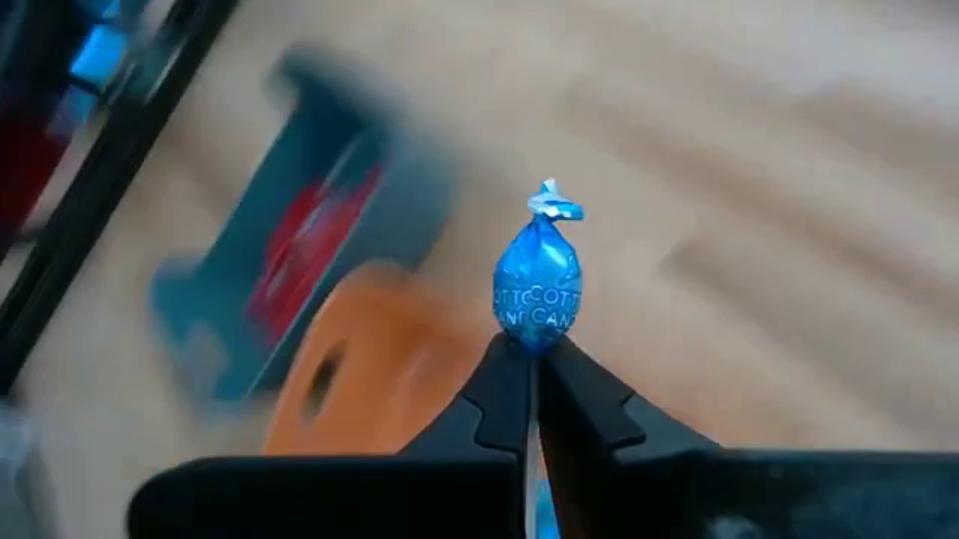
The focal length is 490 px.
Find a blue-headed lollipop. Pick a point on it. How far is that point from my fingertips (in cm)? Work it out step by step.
Where the fingertips would meet: at (536, 353), depth ≈ 10.9 cm
Blue-headed lollipop: at (535, 285), depth ≈ 9.6 cm
Ahead = object depth − fingertip depth = 9.6 − 10.9 = -1.3 cm
Right of the fingertips ≈ -0.1 cm
Down from the fingertips ≈ -1.6 cm
Distance = √(ahead² + right² + down²) = √((-1.3)² + (-0.1)² + (-1.6)²) = 2.1 cm
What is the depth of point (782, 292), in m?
0.223
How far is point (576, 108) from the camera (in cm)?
29.1
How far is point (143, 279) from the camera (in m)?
0.476
